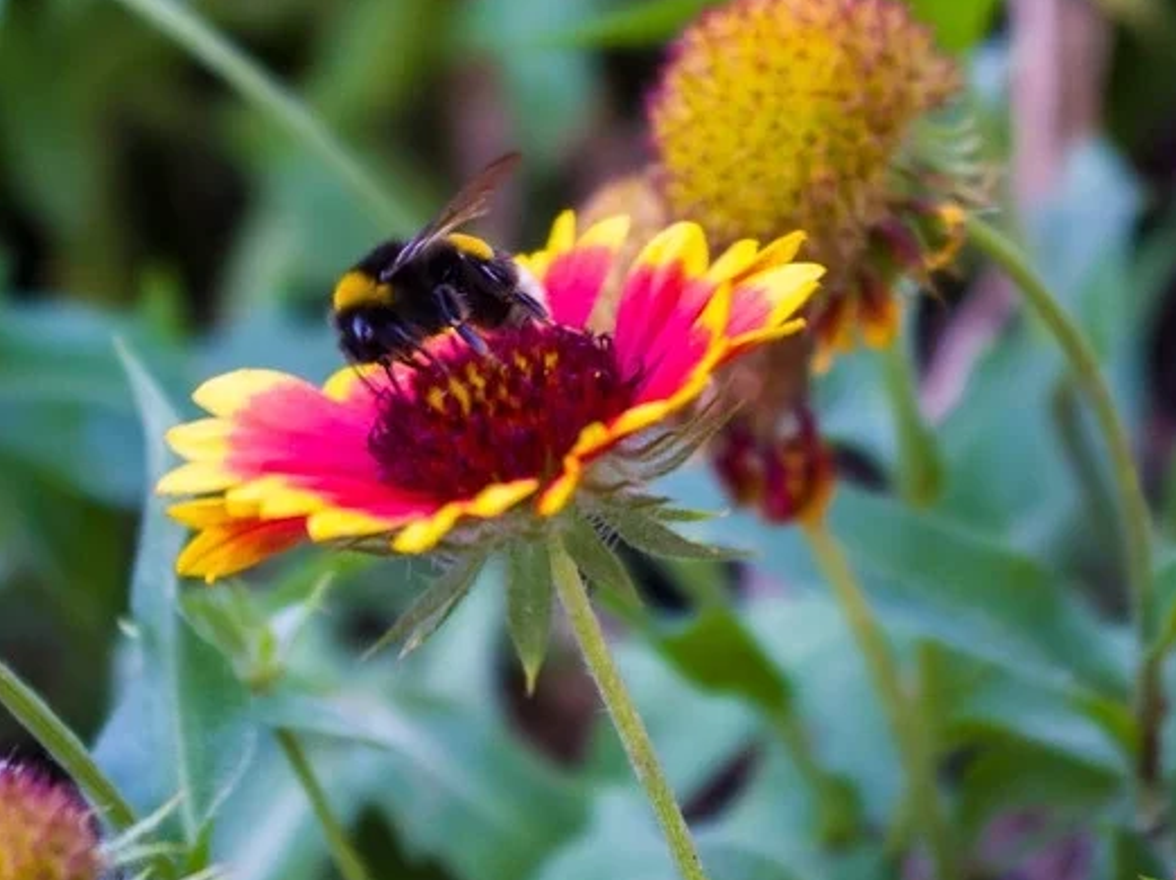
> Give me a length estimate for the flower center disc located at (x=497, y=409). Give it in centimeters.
2 cm
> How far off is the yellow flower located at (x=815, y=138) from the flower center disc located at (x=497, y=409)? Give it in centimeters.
4 cm
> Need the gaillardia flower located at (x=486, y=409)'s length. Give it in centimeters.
6 cm
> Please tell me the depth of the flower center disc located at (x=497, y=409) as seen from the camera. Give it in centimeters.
31 cm
